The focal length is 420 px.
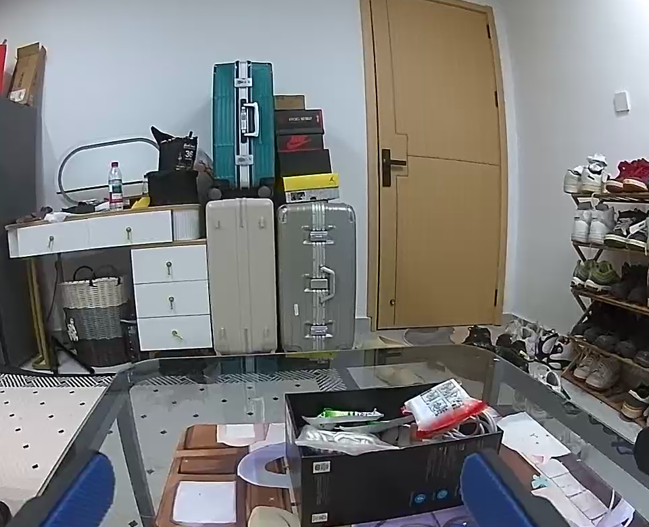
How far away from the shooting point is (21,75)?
179.9 cm

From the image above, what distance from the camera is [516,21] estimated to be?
217.6 centimetres

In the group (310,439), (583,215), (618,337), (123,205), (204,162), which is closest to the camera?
(310,439)

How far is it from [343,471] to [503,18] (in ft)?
9.918

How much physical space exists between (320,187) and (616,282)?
4.515ft

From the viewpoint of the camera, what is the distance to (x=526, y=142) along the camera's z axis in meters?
2.309

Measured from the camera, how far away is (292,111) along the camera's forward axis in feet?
6.288

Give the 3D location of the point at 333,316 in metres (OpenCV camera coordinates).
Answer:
(0.041, 0.233, 1.829)

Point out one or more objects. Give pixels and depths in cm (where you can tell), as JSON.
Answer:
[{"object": "glass table", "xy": [472, 373]}, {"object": "red-and-white pouch", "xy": [439, 405], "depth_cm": 32.4}, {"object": "black cardboard box", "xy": [378, 477], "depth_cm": 29.2}, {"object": "clear grey bag", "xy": [334, 438]}, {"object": "shoe rack", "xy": [637, 286], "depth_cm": 129.6}]

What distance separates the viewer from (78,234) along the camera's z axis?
5.292 feet

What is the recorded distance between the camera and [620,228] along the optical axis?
4.415 feet

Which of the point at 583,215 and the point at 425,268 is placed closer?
the point at 583,215

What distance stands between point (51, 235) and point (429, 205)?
200.9 centimetres

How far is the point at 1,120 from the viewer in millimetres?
1528

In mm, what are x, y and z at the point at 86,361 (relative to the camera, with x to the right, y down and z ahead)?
(-1172, 452, 1763)

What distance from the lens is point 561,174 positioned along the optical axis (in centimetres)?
200.3

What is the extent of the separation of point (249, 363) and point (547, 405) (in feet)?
1.696

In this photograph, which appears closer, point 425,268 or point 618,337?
point 618,337
